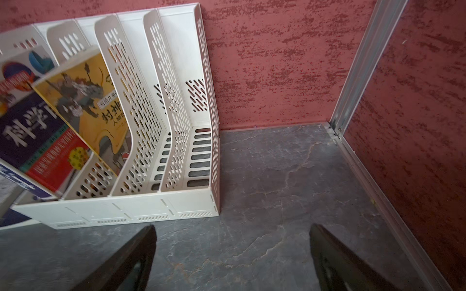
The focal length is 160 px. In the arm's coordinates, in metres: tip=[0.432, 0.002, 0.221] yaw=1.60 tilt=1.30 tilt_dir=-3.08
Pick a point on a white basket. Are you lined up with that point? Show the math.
White basket: at (164, 186)
Going straight down, the gripper lands: below the image
Offset right in the image ≈ -0.127 m
Offset up in the image ≈ 0.119 m
Image right, in the arm's axes = (cos(yaw), sin(yaw)) = (cos(1.60), sin(1.60)) = (-0.029, 1.000)
Image up, in the arm's axes = (-sin(yaw), cos(yaw)) = (-1.000, -0.029)
Move = offset right · image right + offset up · image up = -0.127 · (-0.029, 1.000) + 0.119 · (-1.000, -0.029) = (-0.115, -0.130) m
Target = tip + move = (0.432, 0.002) + (-0.115, -0.130) = (0.317, -0.128) m
Length of the move = √((-0.115)² + (-0.130)²) = 0.174 m
Lined up (within 0.02 m)? 0.174 ≥ 0.02, so no
